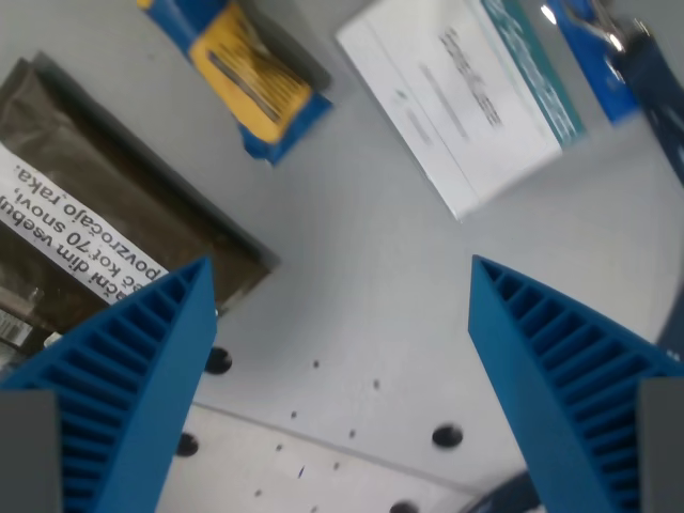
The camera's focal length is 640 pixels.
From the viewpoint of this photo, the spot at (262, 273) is 33 centimetres away.
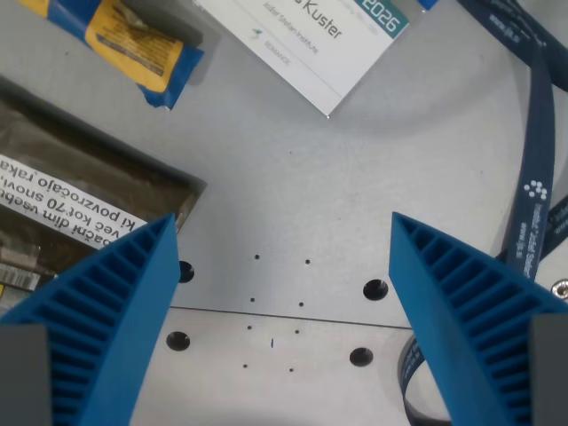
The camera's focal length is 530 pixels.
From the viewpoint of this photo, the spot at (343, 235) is 37 centimetres away.
